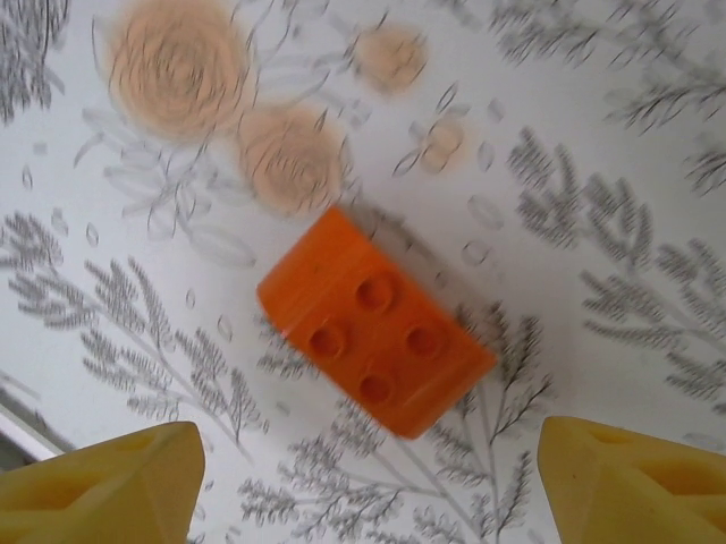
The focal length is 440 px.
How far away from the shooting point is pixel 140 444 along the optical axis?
80 mm

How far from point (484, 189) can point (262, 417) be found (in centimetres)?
9.2

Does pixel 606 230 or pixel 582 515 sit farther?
pixel 606 230

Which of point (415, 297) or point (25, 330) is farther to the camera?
point (25, 330)

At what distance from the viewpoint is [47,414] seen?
0.137 m

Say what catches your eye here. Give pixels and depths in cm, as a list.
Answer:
- orange brick (374,337): 10.9 cm

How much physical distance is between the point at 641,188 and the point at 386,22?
0.081 m

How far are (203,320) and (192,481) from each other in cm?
5.1

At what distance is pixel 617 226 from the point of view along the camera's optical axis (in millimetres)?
119

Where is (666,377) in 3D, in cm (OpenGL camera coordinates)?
(8.4, -3.0, -12.3)

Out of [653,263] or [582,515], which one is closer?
[582,515]

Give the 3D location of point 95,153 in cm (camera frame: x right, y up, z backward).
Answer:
(-7.8, 3.4, -12.6)

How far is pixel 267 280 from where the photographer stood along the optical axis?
0.405 feet

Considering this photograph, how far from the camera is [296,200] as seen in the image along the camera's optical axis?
0.407 ft

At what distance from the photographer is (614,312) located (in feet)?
0.400

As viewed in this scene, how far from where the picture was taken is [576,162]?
118 mm

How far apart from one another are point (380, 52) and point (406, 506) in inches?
5.14

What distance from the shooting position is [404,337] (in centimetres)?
10.9
